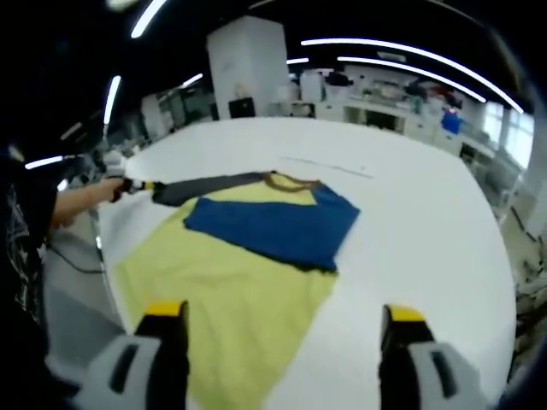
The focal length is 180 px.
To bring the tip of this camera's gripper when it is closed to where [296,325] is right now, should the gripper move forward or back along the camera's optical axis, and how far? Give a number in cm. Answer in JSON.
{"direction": "forward", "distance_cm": 5.5}

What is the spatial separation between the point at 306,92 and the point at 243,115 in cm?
103.1

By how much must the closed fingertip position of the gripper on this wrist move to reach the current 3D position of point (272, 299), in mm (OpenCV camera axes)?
(-22, 41, 79)

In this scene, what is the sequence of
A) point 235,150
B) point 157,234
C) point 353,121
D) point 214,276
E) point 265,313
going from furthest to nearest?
point 353,121, point 235,150, point 157,234, point 214,276, point 265,313

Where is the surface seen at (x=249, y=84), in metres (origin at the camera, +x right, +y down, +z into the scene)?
(-0.478, -2.122, 2.131)

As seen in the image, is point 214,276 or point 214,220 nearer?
point 214,276

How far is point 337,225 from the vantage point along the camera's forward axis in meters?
0.29

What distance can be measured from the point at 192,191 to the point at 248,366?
414 mm

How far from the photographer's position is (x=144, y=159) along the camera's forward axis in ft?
2.98

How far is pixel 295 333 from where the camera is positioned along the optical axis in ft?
0.57

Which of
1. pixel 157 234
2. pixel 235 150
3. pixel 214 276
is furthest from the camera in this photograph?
pixel 235 150

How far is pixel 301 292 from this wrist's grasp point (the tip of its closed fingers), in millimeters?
92

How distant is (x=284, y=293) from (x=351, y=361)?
0.12 meters

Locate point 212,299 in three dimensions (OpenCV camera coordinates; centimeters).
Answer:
(-9.2, 10.5, 21.3)

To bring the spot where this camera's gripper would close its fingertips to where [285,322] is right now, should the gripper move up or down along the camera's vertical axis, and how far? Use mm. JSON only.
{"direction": "down", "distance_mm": 62}

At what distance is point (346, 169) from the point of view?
0.45 meters

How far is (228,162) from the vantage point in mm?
555

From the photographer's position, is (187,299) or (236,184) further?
(236,184)

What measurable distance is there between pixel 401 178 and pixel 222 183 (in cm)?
47.9

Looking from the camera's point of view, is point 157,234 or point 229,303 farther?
point 157,234

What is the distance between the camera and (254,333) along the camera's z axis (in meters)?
0.17

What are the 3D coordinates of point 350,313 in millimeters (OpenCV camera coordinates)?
(84, 111, 185)

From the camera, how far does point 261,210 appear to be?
0.33 m

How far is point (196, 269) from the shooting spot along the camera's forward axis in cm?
25.2

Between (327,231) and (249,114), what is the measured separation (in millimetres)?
2740

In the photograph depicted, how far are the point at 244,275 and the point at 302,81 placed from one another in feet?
8.48

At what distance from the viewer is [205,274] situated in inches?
9.58
